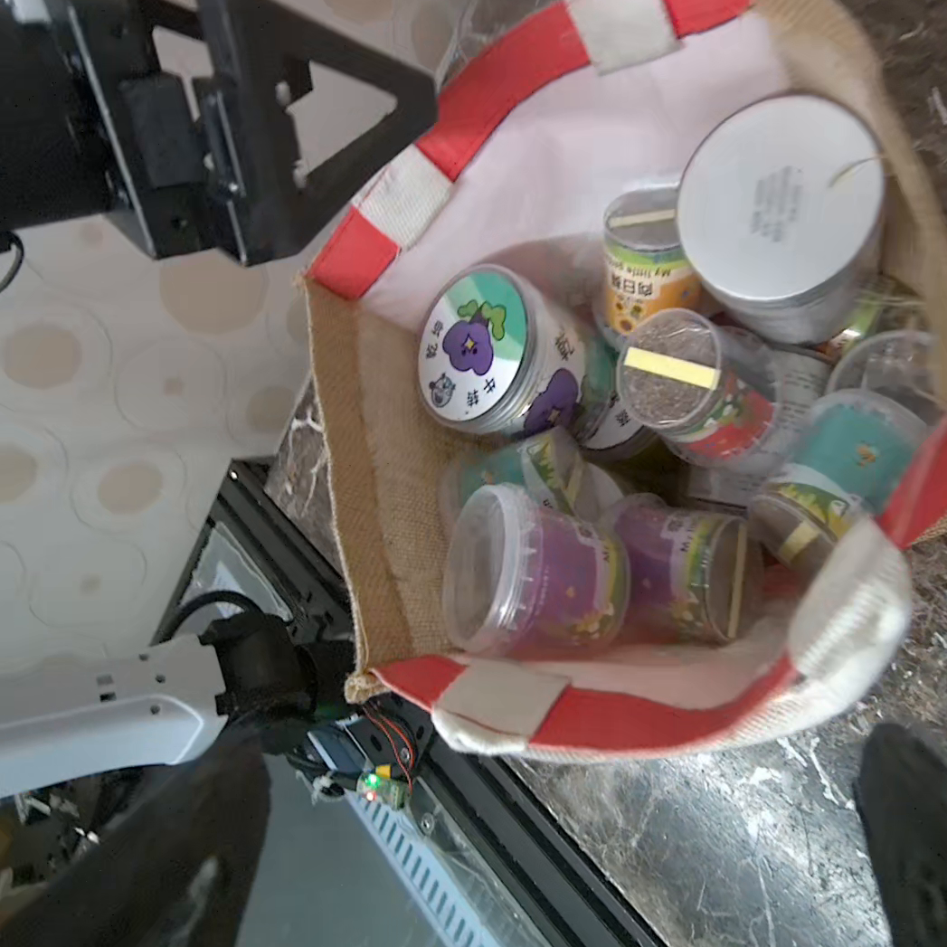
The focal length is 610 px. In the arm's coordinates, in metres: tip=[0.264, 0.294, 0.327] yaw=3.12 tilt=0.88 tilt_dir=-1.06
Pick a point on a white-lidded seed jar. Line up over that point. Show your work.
White-lidded seed jar: at (784, 175)
Where the gripper would land: (736, 687)
Error right in the picture: about 0.017 m
Error up in the picture: about 0.181 m
Picture right, in the arm's axes = (cos(yaw), sin(yaw)) = (cos(3.12), sin(3.12)) = (-1.000, 0.022)
Picture up, in the arm's axes = (-sin(yaw), cos(yaw)) = (-0.022, -1.000)
Move = error right * picture right + error up * picture up = 0.017 * (-1.000, 0.022) + 0.181 * (-0.022, -1.000) = (-0.021, -0.181) m
New position = tip + move = (0.264, 0.294) + (-0.021, -0.181) = (0.243, 0.113) m
Distance to move = sqrt((-0.021)^2 + (-0.181)^2) = 0.182 m
Lined up to begin with (within 0.02 m)? 0.182 >= 0.02, so no
